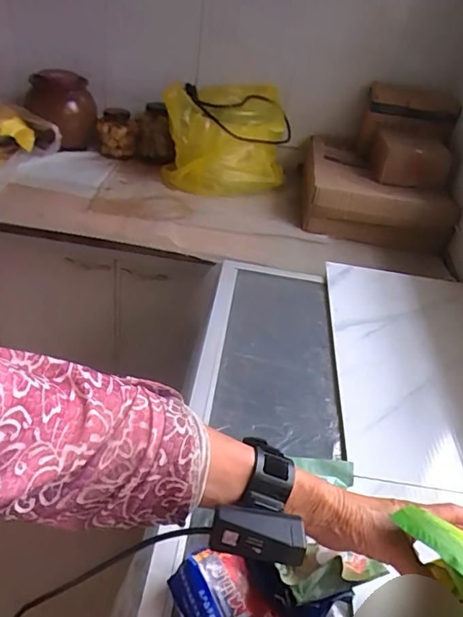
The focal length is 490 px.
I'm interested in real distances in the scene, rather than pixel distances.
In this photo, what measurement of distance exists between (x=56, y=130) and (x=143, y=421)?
1.336 meters

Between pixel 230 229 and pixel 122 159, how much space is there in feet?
1.790

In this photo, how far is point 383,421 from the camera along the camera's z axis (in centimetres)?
76.2

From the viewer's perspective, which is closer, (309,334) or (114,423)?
(114,423)

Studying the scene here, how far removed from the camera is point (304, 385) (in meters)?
0.820

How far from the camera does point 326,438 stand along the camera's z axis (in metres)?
0.732

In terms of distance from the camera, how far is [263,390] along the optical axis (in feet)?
2.594

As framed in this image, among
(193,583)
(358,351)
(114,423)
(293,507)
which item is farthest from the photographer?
(358,351)

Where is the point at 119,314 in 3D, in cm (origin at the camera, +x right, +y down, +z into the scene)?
(-32.0, 1.8, 140.4)

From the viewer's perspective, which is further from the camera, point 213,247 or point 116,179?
point 116,179

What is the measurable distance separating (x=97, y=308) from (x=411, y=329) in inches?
33.89

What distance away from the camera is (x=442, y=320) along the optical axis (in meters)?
1.008

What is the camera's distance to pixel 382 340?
0.942m

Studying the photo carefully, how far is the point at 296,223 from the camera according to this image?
1.360 m

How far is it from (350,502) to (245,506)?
95mm

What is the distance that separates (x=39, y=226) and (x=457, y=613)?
1.152 m

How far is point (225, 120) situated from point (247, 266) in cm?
49.0

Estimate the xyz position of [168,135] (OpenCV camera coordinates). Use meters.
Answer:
(-0.194, -0.534, 1.514)

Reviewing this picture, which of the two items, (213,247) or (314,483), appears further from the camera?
(213,247)

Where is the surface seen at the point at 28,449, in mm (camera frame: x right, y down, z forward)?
(-123, 85, 298)

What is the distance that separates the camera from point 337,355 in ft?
2.893

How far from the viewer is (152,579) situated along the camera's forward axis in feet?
1.733

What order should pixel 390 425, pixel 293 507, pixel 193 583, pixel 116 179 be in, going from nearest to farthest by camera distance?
1. pixel 293 507
2. pixel 193 583
3. pixel 390 425
4. pixel 116 179
